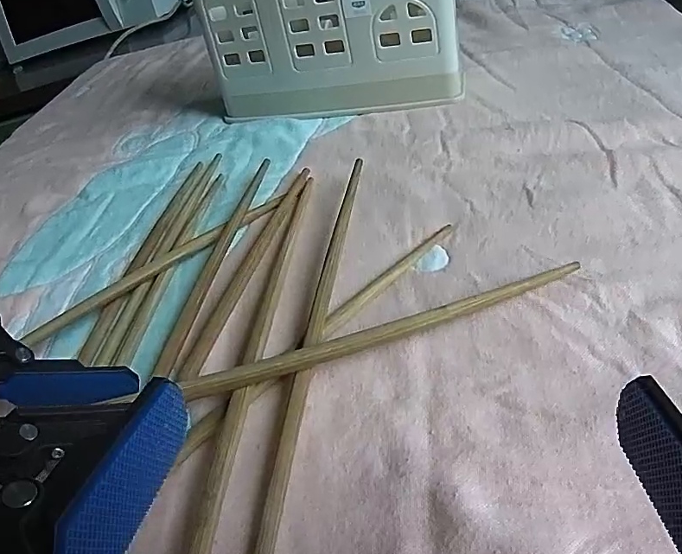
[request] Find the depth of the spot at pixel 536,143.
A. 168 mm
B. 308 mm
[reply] B.
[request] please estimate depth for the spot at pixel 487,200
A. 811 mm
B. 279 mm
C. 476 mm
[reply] B.
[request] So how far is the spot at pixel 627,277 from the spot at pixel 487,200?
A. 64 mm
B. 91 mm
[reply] B.
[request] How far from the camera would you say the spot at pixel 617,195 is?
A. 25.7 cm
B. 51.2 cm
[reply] A.
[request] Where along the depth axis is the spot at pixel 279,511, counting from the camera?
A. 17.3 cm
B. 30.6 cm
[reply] A.
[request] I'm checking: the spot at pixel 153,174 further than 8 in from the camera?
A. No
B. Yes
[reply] B.
